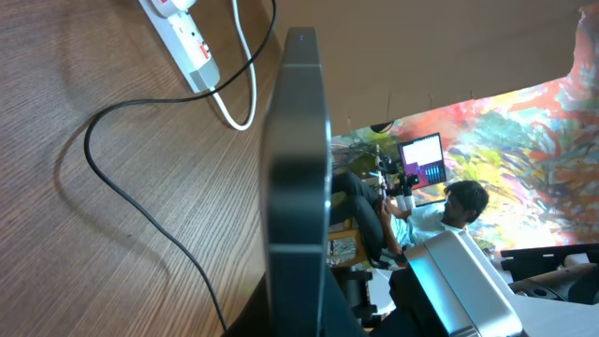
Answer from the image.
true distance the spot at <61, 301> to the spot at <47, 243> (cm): 5
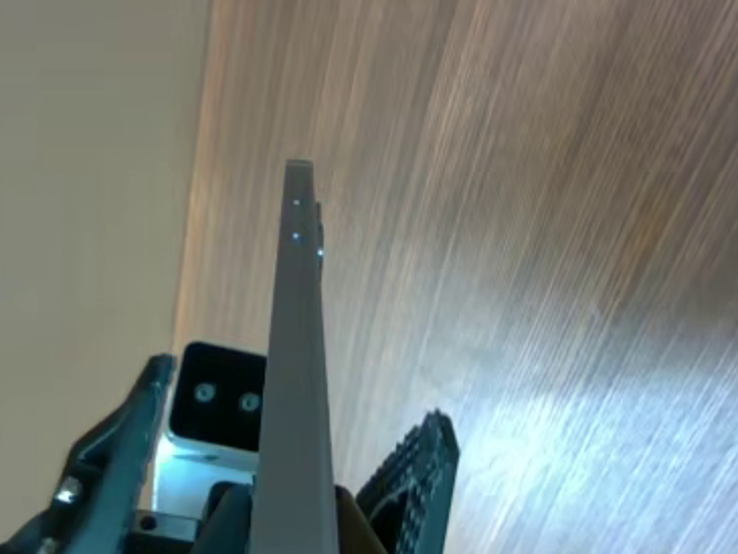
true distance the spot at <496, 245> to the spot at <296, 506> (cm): 36
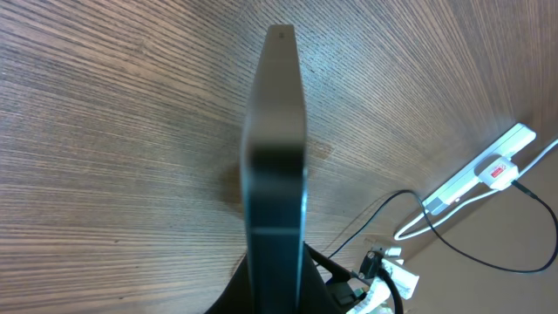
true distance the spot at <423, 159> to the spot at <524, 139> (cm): 21
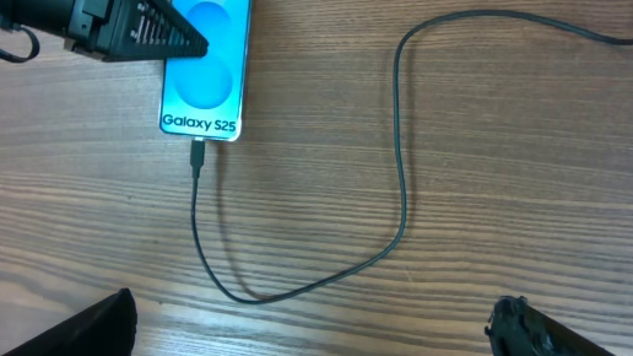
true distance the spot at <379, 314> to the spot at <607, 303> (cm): 17
